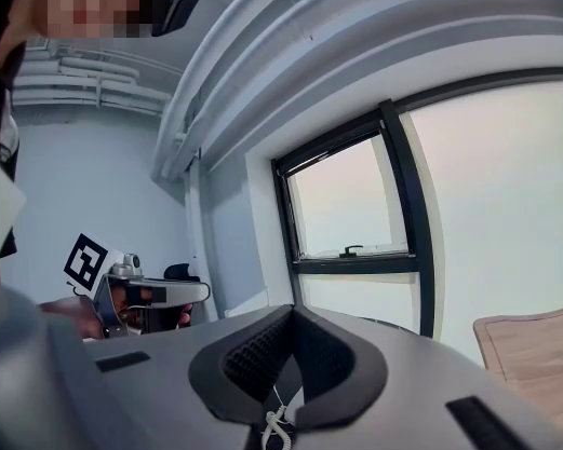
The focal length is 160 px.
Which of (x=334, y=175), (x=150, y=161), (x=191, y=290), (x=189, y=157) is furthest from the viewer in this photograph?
(x=150, y=161)

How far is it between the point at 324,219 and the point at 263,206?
447 millimetres

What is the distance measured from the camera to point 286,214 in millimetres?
1264

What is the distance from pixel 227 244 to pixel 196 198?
522 millimetres

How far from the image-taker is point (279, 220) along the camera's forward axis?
1.267 meters

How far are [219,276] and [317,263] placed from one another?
101.5 centimetres

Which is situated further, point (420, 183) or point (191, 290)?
point (420, 183)

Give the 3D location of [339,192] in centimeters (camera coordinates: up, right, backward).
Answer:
(21.6, 38.2, -102.5)

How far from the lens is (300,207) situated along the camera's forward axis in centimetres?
125.7

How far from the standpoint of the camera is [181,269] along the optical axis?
143.8 centimetres

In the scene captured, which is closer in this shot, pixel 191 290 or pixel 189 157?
pixel 191 290

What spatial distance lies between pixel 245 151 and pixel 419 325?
5.099 ft

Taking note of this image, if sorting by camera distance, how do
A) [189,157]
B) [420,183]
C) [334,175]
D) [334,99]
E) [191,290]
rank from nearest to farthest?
[191,290], [420,183], [334,99], [334,175], [189,157]

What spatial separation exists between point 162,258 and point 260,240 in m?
1.140

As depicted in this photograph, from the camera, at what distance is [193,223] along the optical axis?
1.386 m

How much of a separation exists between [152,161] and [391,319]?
2248 mm

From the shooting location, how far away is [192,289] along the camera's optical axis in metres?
0.180

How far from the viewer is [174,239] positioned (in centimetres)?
155.6

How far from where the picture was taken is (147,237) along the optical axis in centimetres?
139.7

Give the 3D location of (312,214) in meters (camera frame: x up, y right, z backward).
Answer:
(0.081, 0.230, -1.186)

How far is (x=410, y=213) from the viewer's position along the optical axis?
2.227 feet

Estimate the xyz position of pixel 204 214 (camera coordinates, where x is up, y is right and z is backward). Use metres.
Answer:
(0.111, -0.779, -1.598)
